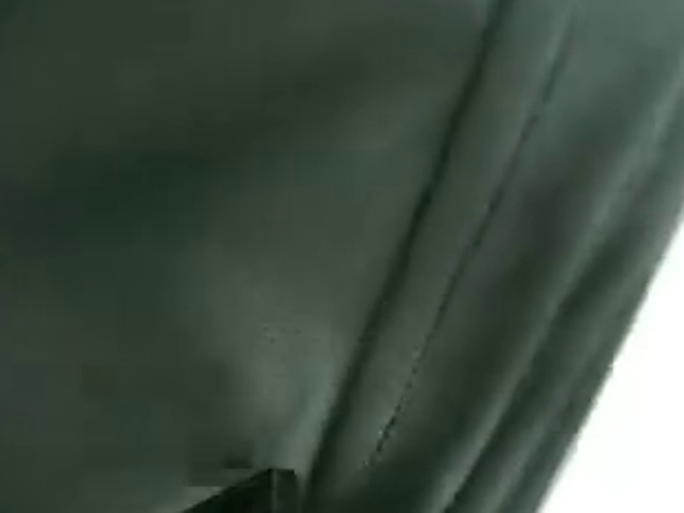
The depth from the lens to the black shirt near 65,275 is 13.7 cm.
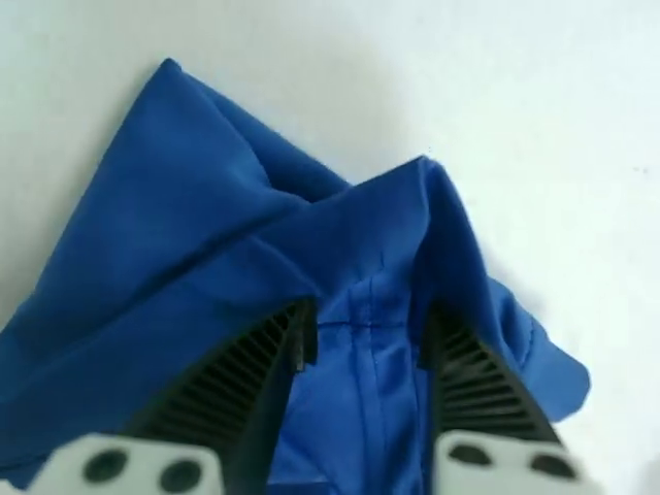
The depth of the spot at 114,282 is 13.9 cm.
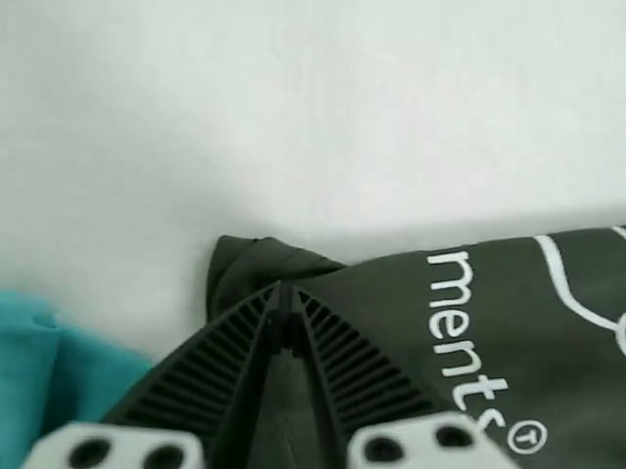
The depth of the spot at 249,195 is 15.4 cm.
